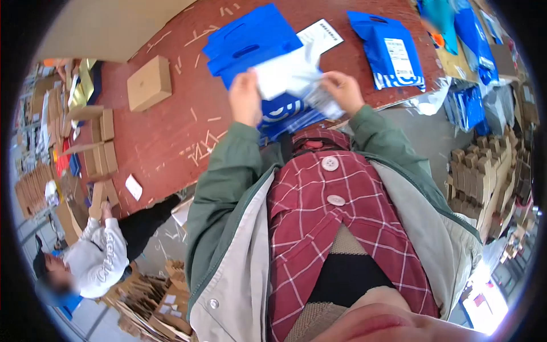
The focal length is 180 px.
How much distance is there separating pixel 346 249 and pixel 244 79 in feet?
1.095

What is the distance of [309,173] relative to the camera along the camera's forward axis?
25.7 centimetres

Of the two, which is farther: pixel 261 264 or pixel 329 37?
pixel 329 37

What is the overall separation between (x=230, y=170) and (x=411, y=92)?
633mm

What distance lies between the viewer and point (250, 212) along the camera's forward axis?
201 mm

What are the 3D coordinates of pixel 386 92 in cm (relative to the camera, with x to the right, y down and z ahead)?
(35.7, -25.0, 45.1)

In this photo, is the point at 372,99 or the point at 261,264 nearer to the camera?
the point at 261,264

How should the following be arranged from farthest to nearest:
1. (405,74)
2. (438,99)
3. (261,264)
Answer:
(438,99) → (405,74) → (261,264)

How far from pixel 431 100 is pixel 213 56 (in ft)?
4.513

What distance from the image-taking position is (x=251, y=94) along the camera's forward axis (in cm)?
31.7

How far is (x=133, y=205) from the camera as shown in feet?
2.267

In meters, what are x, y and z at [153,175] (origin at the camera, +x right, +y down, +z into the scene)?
(-0.537, 0.025, 0.618)

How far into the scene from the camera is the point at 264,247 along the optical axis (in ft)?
0.585

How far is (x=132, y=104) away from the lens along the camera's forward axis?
475 mm

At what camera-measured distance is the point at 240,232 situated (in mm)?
185

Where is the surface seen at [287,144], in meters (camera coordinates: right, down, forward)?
(0.024, -0.059, 0.423)

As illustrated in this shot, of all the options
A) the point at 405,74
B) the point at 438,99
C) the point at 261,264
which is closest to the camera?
the point at 261,264

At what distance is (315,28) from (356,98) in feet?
1.001

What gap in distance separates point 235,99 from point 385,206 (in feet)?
1.029

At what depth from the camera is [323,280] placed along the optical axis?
14.4 cm

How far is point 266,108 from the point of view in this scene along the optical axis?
42.6cm

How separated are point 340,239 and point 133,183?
0.887 meters
